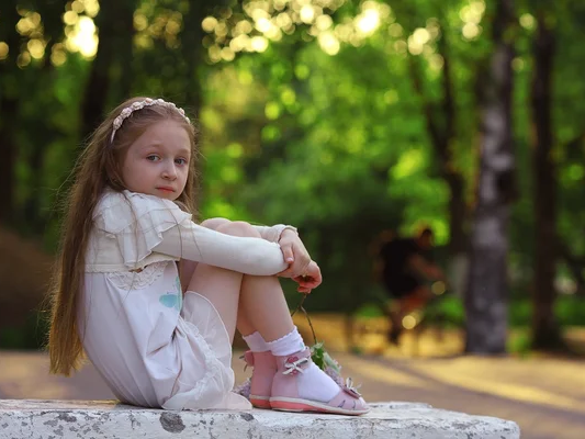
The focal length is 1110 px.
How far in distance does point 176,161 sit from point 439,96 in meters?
22.7

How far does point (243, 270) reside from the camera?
13.6 feet

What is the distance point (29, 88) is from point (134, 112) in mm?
11951

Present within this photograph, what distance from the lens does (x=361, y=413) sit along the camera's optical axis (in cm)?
446

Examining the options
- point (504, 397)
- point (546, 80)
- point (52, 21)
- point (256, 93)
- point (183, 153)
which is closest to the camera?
point (183, 153)

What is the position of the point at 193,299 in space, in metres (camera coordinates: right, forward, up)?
(-0.38, 4.27, -0.31)

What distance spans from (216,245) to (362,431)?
2.87 ft

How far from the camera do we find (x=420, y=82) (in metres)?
26.2

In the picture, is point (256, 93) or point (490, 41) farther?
point (256, 93)

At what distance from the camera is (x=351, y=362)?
13.8 meters

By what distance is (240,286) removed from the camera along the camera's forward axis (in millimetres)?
4300

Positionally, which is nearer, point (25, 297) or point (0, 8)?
point (0, 8)

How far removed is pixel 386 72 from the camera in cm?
2457

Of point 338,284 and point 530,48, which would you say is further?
point 338,284

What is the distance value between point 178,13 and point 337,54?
10630 millimetres

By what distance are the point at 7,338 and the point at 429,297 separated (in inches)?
277

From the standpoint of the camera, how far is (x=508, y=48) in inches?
637

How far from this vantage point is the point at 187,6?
13381 mm

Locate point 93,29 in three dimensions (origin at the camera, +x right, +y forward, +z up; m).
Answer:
(-2.42, 13.50, 2.32)

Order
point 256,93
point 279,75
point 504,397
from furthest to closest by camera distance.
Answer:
1. point 256,93
2. point 279,75
3. point 504,397

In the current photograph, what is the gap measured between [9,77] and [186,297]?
40.4ft

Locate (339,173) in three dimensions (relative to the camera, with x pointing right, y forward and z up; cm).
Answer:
(135, 3174, 131)

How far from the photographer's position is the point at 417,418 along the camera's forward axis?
4309 millimetres
